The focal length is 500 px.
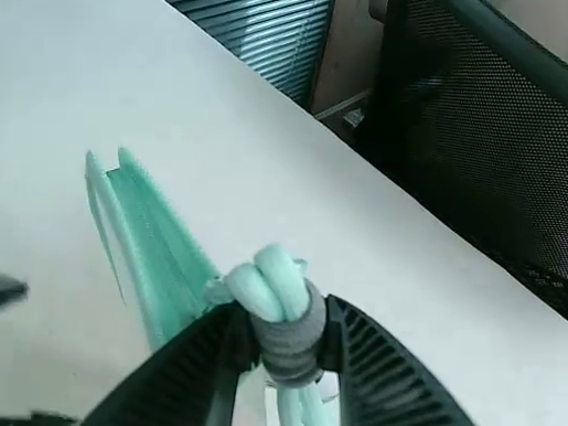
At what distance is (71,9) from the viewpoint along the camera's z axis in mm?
575

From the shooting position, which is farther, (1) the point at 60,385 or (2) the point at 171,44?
(2) the point at 171,44

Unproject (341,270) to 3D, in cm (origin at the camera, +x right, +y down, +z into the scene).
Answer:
(5.0, 5.0, 43.4)

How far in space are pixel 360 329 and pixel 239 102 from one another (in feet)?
1.506

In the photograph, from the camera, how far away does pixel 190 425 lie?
87 mm

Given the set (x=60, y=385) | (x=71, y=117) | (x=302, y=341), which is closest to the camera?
(x=302, y=341)

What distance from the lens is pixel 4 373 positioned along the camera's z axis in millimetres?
319

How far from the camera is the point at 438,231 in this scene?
48.9 centimetres

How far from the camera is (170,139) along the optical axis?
1.610ft

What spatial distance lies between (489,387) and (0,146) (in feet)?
1.471

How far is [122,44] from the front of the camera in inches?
21.92

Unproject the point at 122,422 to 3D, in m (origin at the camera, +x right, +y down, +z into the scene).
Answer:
(-0.028, 0.036, 0.087)

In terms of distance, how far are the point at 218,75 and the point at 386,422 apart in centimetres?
52.4

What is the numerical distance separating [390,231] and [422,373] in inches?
15.06

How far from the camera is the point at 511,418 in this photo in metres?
0.379

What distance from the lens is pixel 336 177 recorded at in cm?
50.6

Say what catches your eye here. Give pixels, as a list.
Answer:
- mesh chair [516,155]

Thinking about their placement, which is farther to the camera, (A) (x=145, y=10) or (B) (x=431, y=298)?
(A) (x=145, y=10)
